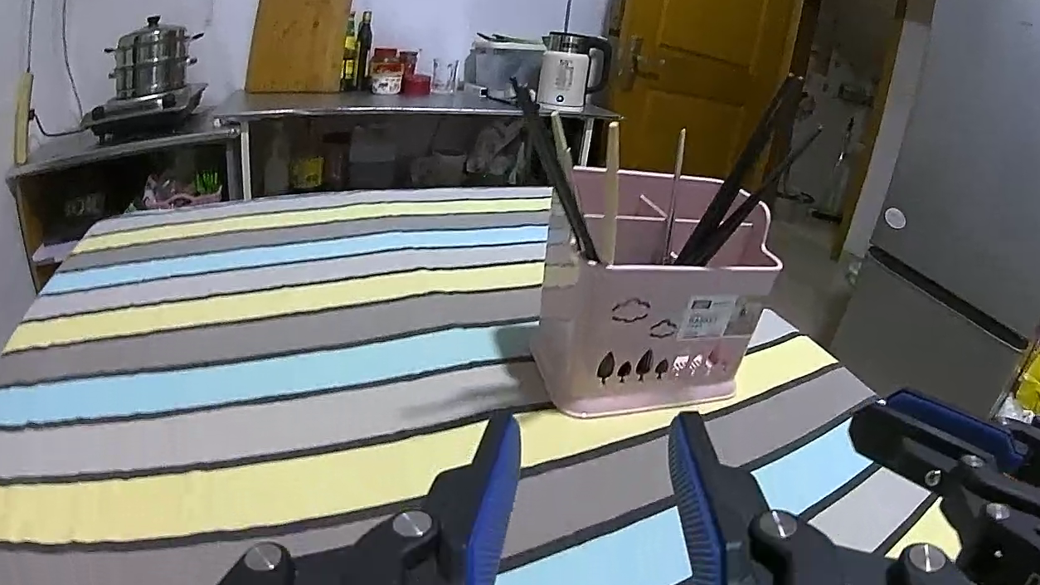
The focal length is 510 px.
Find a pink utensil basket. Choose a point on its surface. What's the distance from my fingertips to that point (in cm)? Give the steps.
Where the fingertips would meet: at (590, 426), depth ≈ 13.1 cm
Pink utensil basket: at (629, 337), depth ≈ 31.4 cm
Forward = object depth - fingertip depth = 31.4 - 13.1 = 18.3 cm
Right of the fingertips ≈ 2.4 cm
Down from the fingertips ≈ -0.7 cm
Distance = √(forward² + right² + down²) = √(18.3² + 2.4² + (-0.7)²) = 18.5 cm
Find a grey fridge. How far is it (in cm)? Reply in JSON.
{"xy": [993, 202], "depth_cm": 82.6}
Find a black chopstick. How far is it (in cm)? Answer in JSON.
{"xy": [564, 194], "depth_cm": 26.3}
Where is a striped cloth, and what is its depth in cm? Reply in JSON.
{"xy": [227, 377], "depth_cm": 28.4}
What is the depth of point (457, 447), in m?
0.28
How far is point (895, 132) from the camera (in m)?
2.46
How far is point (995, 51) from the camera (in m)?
0.74
